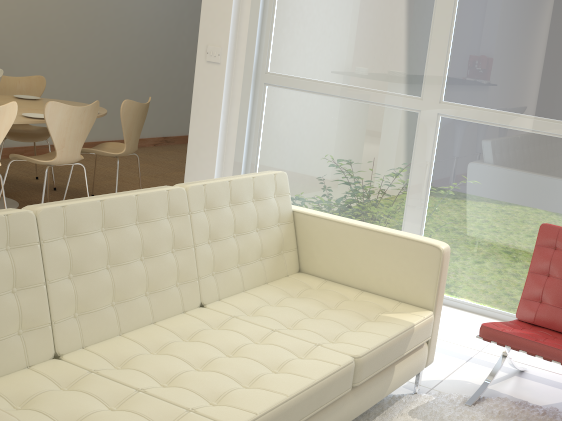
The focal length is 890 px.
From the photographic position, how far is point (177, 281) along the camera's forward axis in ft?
11.7

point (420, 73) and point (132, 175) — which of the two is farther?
point (132, 175)

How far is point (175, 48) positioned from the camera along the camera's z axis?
1050cm

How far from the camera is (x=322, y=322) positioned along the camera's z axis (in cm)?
366

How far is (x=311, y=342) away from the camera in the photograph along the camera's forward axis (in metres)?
3.42

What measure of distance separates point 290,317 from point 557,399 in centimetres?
151

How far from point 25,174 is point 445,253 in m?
5.16

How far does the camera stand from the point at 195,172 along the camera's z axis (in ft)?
20.8

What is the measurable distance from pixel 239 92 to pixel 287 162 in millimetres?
591

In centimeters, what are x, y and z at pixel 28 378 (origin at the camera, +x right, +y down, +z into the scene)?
(-77, 52, 284)

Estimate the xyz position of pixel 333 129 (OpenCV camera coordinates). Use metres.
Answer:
(0.35, -0.54, 5.88)

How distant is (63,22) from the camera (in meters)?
8.99

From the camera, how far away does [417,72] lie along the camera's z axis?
18.1 feet

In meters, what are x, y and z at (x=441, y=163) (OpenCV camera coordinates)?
(1.01, -0.30, 5.50)

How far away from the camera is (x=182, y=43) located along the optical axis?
10592 millimetres

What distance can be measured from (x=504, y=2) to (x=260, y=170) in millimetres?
2053

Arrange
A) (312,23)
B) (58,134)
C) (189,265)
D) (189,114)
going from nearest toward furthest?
(189,265), (312,23), (58,134), (189,114)

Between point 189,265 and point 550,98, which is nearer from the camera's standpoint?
point 189,265

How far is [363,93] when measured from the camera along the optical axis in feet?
18.7

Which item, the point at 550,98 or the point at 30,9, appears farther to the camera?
the point at 30,9

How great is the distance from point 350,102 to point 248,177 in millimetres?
1943

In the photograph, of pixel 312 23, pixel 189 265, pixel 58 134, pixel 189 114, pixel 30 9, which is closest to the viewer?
pixel 189 265

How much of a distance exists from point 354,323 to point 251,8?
3006 millimetres
